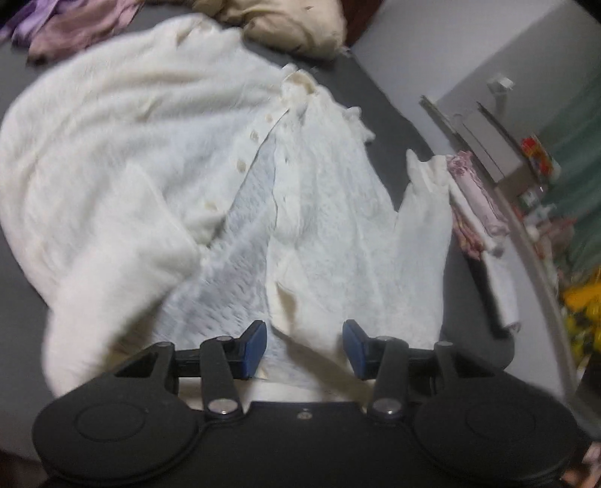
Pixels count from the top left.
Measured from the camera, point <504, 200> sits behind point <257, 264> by 478 millimeters.
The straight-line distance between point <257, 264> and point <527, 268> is 765 millimeters.
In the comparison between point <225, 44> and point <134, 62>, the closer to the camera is point <134, 62>.
